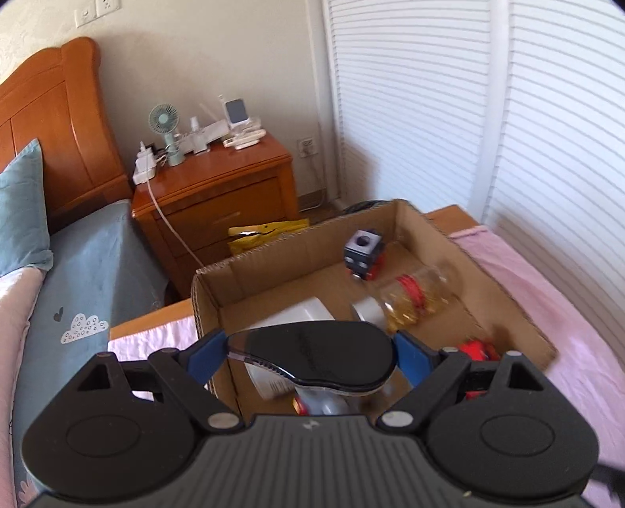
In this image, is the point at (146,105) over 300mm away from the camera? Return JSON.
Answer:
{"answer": true}
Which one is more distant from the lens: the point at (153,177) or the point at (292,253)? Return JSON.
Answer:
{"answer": "point at (153,177)"}
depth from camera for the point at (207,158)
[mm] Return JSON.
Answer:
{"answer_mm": 837}
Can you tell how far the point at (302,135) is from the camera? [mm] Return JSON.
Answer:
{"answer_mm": 1197}
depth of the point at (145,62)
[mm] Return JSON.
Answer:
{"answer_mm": 738}
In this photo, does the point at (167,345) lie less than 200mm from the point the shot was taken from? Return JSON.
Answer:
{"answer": false}
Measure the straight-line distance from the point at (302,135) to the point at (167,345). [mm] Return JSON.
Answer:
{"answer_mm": 1094}
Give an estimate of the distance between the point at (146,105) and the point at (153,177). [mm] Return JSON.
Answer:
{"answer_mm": 303}
